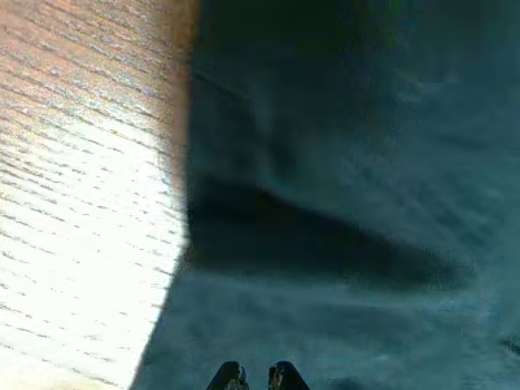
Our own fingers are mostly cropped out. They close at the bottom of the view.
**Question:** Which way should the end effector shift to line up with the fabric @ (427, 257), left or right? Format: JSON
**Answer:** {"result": "right"}

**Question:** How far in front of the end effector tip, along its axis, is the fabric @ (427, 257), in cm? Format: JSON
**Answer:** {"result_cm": 6.4}

